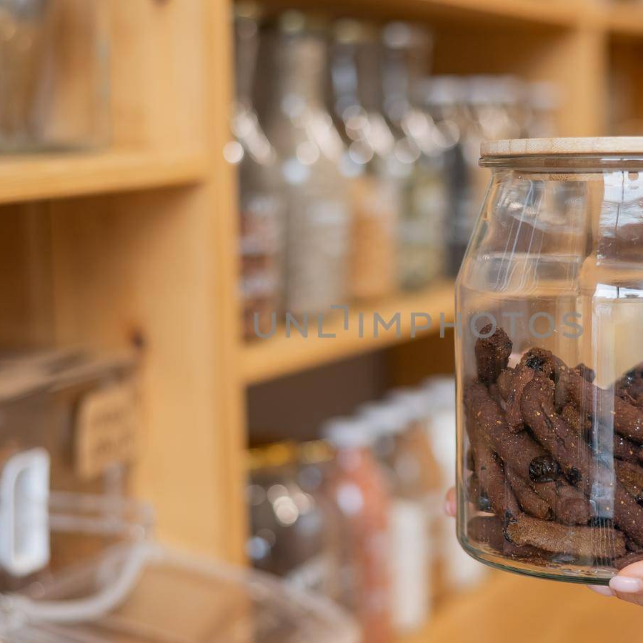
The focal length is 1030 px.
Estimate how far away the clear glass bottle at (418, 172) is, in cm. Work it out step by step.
Edge pixels: (406, 23), (427, 286)
Real span ≈ 32.4 cm
Span in the image = √((427 - 406)² + (286 - 23)²) = 264 px
Distance from the camera = focal length · real span / span in the image = 1030 · 32.4 / 264 = 126.4 cm
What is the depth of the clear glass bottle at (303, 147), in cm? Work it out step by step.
Edge pixels: (290, 13), (322, 313)
Real span ≈ 31.7 cm
Span in the image = √((322 - 290)² + (313 - 13)²) = 302 px
Distance from the camera = focal length · real span / span in the image = 1030 · 31.7 / 302 = 108.1 cm
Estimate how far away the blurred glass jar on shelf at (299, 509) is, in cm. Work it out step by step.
Edge pixels: (312, 440), (314, 591)
Real span ≈ 16.2 cm
Span in the image = √((314 - 312)² + (591 - 440)²) = 151 px
Distance from the camera = focal length · real span / span in the image = 1030 · 16.2 / 151 = 110.5 cm
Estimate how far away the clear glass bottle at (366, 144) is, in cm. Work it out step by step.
Edge pixels: (355, 21), (380, 300)
Real span ≈ 32.4 cm
Span in the image = √((380 - 355)² + (300 - 21)²) = 280 px
Distance from the camera = focal length · real span / span in the image = 1030 · 32.4 / 280 = 119.2 cm
